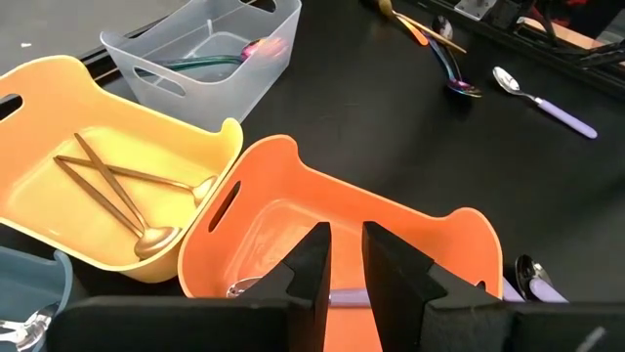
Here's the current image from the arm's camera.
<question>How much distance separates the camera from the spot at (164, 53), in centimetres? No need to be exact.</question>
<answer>38</answer>
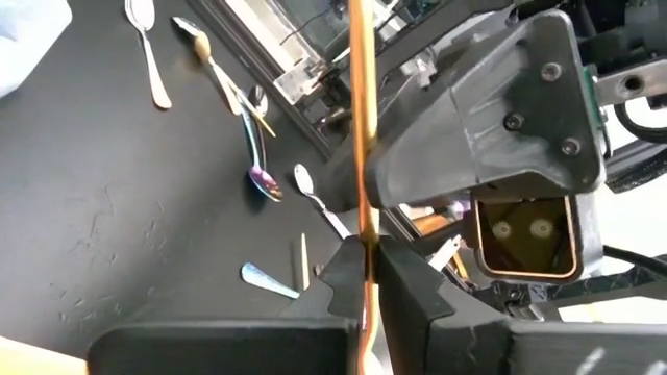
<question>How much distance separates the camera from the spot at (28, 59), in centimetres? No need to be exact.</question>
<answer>24</answer>
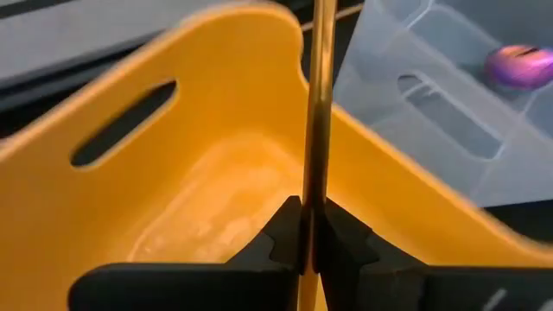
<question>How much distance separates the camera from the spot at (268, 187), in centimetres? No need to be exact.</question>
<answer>16</answer>
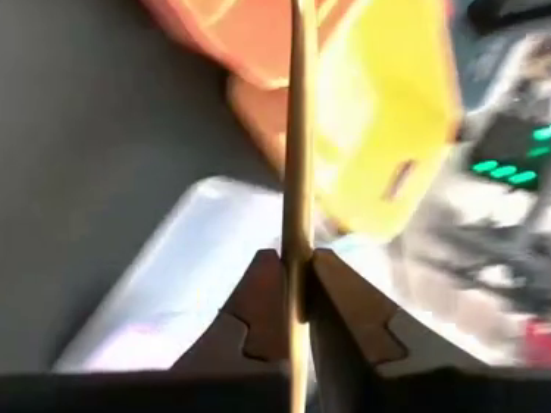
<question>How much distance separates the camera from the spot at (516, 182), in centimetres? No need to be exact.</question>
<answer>323</answer>
